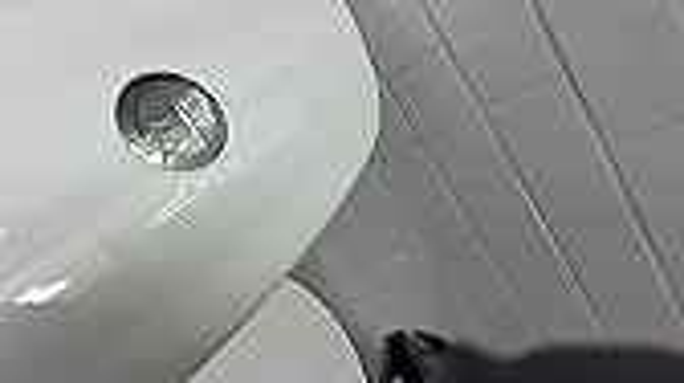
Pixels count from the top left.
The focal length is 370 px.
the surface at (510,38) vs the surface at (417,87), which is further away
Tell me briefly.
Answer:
It's the surface at (417,87).
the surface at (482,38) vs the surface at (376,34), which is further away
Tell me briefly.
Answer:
It's the surface at (376,34).
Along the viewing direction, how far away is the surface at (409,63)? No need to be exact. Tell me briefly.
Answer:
It's 38cm away.
